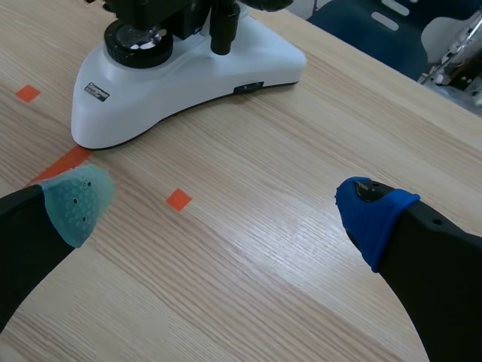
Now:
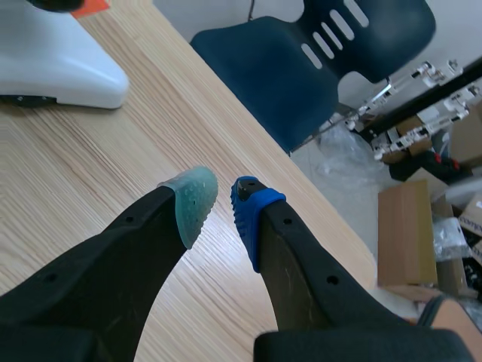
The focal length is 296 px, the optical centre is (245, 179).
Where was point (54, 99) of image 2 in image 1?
[262, 83]
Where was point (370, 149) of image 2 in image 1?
[467, 97]
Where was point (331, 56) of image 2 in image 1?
[406, 13]
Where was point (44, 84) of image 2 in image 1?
[259, 71]
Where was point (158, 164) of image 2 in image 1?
[339, 116]
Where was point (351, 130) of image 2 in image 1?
[439, 84]
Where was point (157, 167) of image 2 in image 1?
[339, 119]
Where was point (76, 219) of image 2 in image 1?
[306, 163]
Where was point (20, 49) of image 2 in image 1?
[244, 50]
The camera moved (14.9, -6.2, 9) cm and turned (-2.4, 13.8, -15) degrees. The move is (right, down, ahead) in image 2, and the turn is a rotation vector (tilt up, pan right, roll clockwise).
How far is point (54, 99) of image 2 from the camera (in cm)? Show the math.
Match in image 1: (262, 83)
Lens distortion: small
Corrected for the turn = (262, 83) rotated by (2.4, -13.8, 15) degrees = (217, 67)
Shift in x = 217 − 54 = 163 px
Pixels from centre = 217 − 245 = -28 px
Depth = (focal length × move right − pixels from centre × move ahead) / shift = (296 × 14.9 − (-28) × 9) / 163 = (4410.4 − (-252)) / 163 = 4662.4 / 163 = 28.6 cm
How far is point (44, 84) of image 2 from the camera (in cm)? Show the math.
Match in image 1: (259, 71)
Lens distortion: small
Corrected for the turn = (259, 71) rotated by (2.4, -13.8, 15) degrees = (218, 54)
Shift in x = 218 − 44 = 174 px
Pixels from centre = 218 − 245 = -27 px
Depth = (focal length × move right − pixels from centre × move ahead) / shift = (296 × 14.9 − (-27) × 9) / 174 = (4410.4 − (-243)) / 174 = 4653.4 / 174 = 26.7 cm
